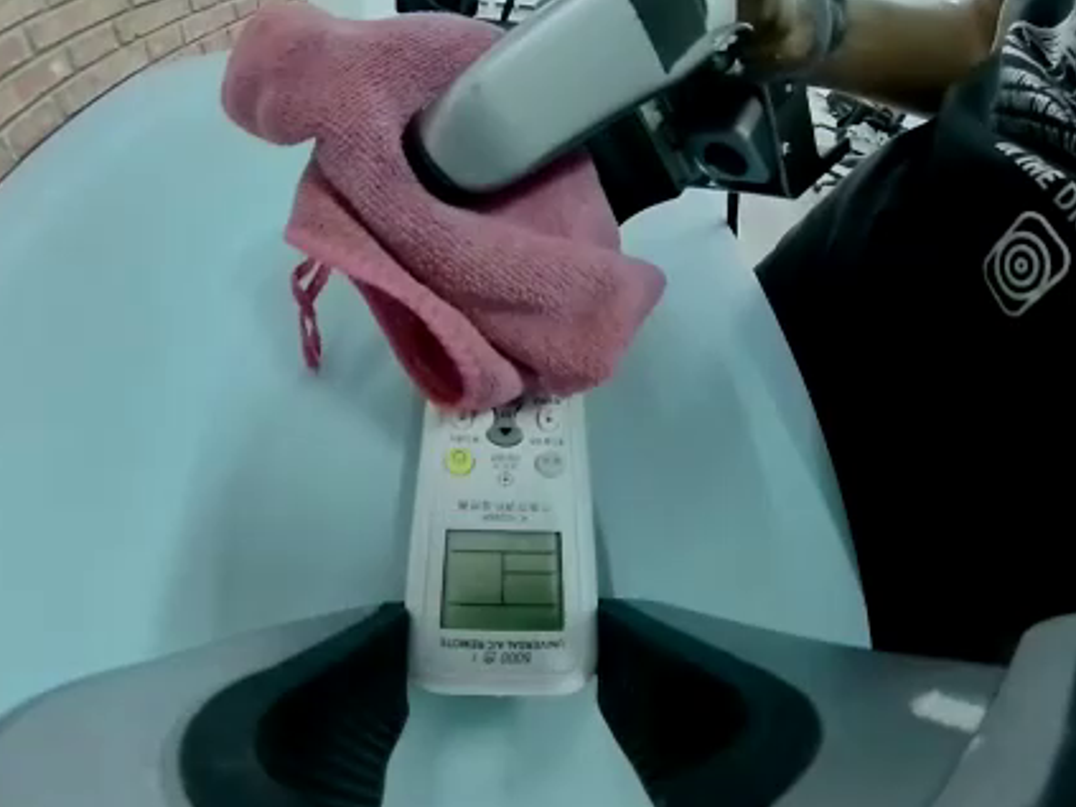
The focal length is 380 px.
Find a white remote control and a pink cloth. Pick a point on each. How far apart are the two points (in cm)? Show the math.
White remote control: at (504, 566), depth ≈ 9.1 cm
Pink cloth: at (510, 299), depth ≈ 8.4 cm
Offset in the image plane ≈ 6.4 cm
Depth offset = 9.1 - 8.4 = 0.7 cm
Straight-line distance = √(offset in the image plane² + depth offset²) = √(6.4² + 0.7²) = 6.4 cm
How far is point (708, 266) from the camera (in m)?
0.189
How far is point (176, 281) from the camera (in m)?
0.149
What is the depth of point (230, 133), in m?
0.222
